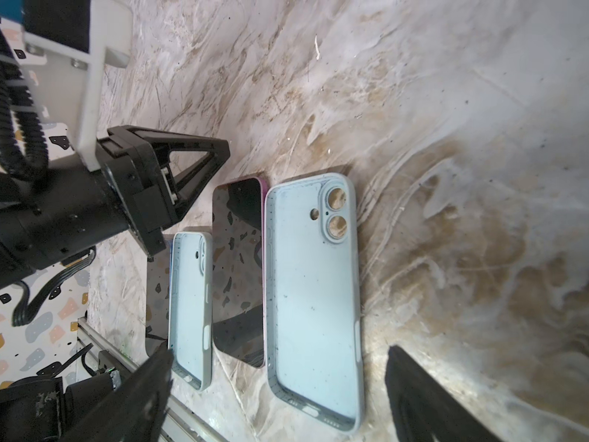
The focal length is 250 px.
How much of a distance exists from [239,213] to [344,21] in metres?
0.16

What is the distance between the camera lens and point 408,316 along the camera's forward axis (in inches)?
5.58

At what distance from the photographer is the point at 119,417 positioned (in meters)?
0.06

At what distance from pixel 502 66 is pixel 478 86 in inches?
0.41

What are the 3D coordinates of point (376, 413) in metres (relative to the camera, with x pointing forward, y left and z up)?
(0.150, -0.048, -0.105)

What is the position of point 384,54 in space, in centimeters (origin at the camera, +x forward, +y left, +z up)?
(15.7, -5.5, 9.7)

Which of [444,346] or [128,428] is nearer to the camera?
[128,428]

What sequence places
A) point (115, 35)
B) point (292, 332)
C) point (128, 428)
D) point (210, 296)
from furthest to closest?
1. point (210, 296)
2. point (292, 332)
3. point (115, 35)
4. point (128, 428)

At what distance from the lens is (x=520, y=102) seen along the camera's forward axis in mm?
118

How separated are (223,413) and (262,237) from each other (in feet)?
0.54

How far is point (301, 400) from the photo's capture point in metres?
0.18

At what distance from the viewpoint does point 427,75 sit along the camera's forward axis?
0.14 metres

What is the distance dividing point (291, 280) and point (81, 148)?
0.509ft

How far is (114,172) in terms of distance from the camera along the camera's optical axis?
131 mm

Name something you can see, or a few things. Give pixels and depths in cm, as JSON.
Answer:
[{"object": "pink-edged phone", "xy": [236, 275], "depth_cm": 22.2}, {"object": "case", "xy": [312, 299], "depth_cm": 17.6}]

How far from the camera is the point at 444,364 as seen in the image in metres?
0.13

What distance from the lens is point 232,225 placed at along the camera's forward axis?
225mm

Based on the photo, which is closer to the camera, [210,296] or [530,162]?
[530,162]
